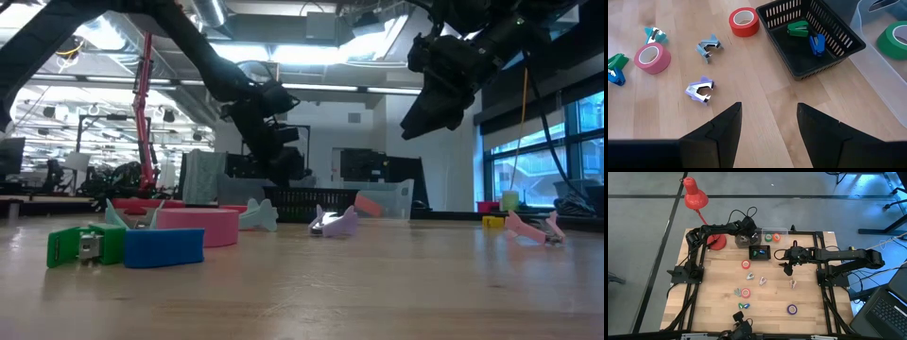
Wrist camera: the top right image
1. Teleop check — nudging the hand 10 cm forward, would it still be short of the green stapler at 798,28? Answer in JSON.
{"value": true}
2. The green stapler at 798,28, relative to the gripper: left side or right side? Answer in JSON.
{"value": "right"}
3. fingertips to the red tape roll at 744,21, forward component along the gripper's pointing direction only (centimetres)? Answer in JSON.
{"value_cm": 26.3}
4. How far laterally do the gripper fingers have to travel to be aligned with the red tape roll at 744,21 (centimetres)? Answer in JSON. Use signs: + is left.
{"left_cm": 3.9}
